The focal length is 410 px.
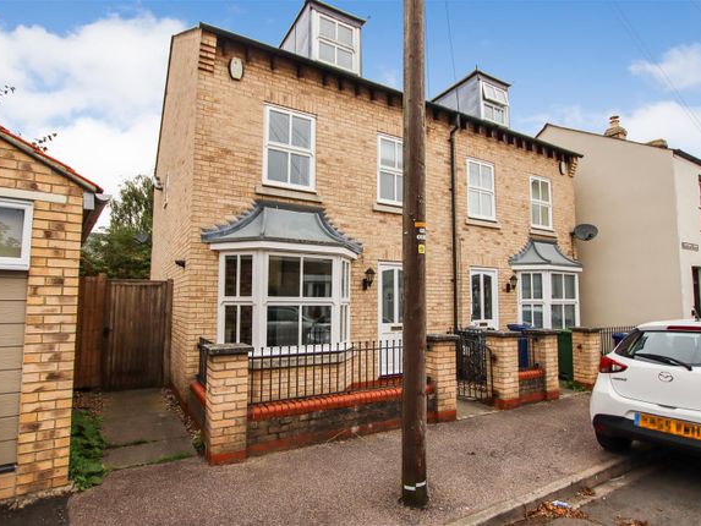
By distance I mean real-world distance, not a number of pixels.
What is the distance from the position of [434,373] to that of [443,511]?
2438mm

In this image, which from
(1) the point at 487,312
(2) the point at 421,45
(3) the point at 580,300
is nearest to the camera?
(2) the point at 421,45

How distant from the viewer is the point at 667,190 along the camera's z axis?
36.3ft

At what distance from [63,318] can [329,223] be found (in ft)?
15.4

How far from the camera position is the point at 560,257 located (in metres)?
11.1

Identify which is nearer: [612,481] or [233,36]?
[612,481]

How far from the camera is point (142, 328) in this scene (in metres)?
8.00

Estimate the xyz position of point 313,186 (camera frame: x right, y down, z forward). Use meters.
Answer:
(-0.69, -1.45, 7.77)

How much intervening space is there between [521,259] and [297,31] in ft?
26.5

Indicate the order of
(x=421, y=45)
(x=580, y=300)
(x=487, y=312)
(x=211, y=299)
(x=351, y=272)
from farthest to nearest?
(x=580, y=300)
(x=487, y=312)
(x=351, y=272)
(x=211, y=299)
(x=421, y=45)

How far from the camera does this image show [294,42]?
10280mm

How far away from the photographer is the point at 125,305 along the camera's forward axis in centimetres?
792

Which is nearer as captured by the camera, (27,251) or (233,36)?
(27,251)

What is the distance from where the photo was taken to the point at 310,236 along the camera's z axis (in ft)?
21.9

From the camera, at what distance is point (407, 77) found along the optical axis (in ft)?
12.0

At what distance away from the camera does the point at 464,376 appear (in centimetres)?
844

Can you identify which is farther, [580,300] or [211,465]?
[580,300]

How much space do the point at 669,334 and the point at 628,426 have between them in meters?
1.15

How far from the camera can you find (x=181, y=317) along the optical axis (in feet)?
23.0

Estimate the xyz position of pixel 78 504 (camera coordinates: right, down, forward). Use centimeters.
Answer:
(-229, 204, 349)

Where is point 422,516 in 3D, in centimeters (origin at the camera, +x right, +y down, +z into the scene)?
(59, 205, 328)

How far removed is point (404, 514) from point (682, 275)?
11.3 meters

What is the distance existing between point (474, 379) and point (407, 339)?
16.2 feet
